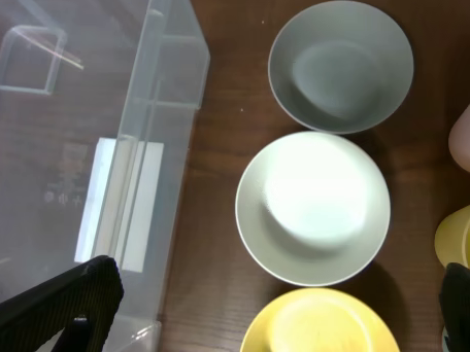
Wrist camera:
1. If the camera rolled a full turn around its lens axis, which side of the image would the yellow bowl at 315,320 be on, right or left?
right
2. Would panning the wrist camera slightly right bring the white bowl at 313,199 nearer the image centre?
yes
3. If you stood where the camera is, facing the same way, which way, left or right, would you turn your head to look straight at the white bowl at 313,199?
right
